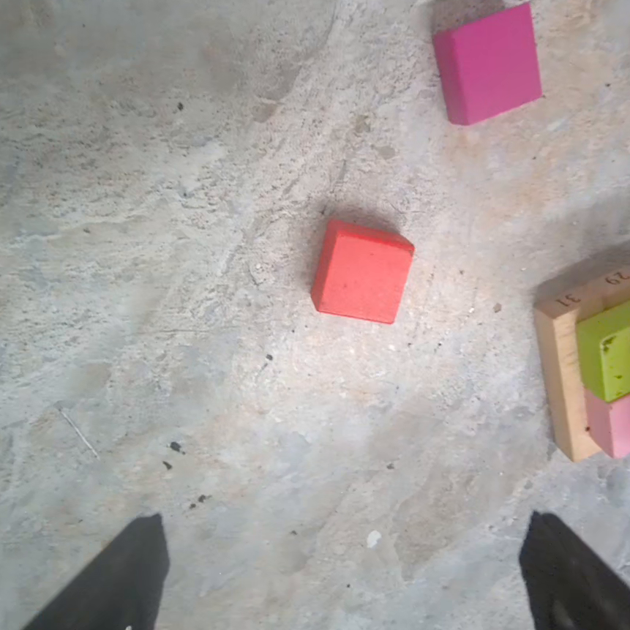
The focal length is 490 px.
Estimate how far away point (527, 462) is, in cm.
24.2
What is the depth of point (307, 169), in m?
0.175
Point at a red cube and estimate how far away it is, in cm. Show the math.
Location: (361, 272)
Edge pixels: (353, 317), (372, 228)
Apparent size = sqrt((372 - 353)**2 + (317 - 228)**2) = 91 px
Physical size ~ 3.1 cm
Distance from the camera = focal length * physical size / apparent size = 490 * 3.1 / 91 = 16.7 cm
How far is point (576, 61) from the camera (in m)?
0.189
